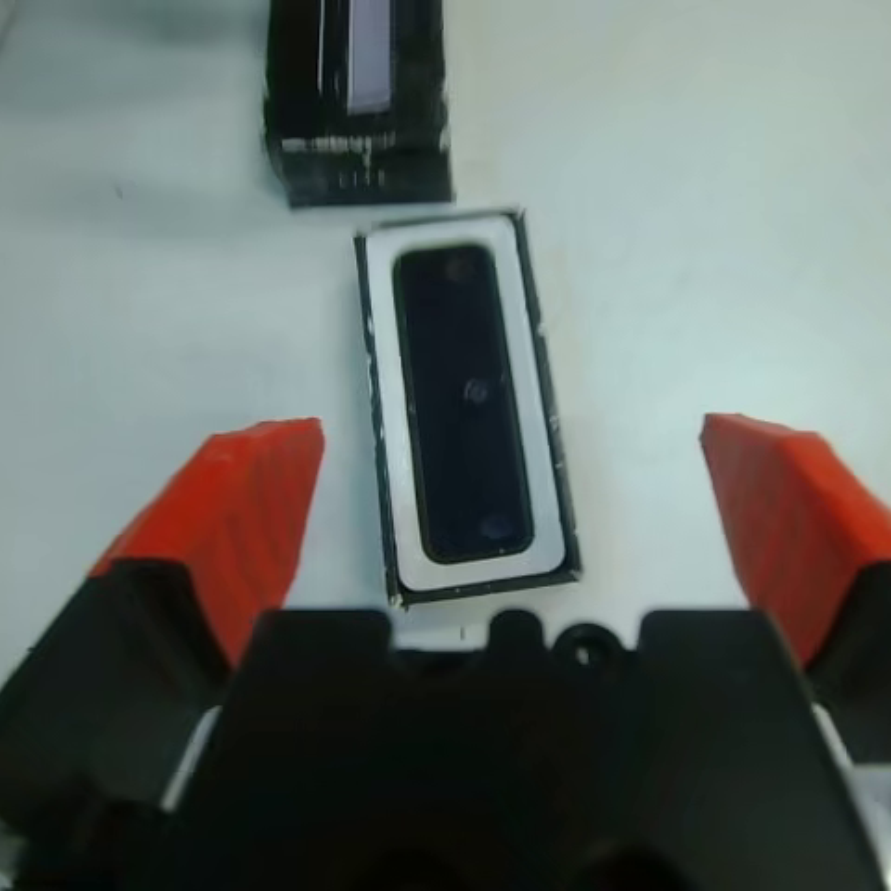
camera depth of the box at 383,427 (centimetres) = 14.4
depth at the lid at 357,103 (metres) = 0.156
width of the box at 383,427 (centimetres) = 4.7
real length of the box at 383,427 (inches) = 4.1
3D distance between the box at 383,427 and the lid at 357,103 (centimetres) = 9.5
